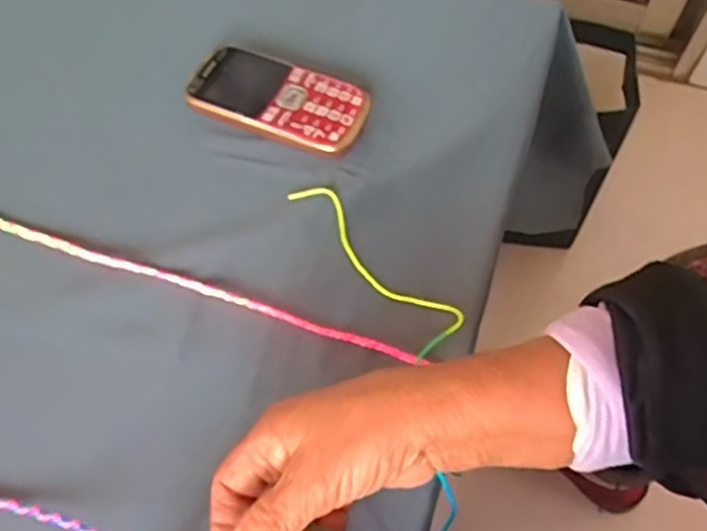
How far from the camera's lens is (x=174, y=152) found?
0.50 meters

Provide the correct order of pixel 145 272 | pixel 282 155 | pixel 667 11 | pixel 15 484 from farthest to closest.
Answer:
pixel 667 11
pixel 282 155
pixel 145 272
pixel 15 484

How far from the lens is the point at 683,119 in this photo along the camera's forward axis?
114.0 centimetres

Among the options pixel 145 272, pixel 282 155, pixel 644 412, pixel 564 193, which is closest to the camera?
pixel 644 412

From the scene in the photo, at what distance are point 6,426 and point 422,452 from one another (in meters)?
0.24

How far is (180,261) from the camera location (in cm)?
45.2

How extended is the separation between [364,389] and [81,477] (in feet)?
0.61

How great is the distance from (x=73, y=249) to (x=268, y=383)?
15.7 centimetres

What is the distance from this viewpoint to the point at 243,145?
0.49 meters

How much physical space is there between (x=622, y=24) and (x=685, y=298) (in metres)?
1.01

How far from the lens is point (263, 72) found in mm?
517

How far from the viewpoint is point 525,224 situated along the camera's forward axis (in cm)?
84.0

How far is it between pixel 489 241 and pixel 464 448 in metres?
0.19

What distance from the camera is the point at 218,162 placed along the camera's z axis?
0.49 meters

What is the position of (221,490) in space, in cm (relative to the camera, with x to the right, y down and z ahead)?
(-6.3, 10.7, 32.9)

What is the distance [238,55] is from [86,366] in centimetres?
25.4

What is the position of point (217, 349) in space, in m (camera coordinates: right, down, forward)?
(-0.083, 0.052, 0.424)

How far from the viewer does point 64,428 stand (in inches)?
15.65

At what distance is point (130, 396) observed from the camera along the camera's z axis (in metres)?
0.41

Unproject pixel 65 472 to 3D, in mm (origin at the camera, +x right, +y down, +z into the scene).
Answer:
(-161, 115, 386)

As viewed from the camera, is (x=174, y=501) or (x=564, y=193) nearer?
(x=174, y=501)

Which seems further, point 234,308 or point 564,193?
point 564,193

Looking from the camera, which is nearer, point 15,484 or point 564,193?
point 15,484
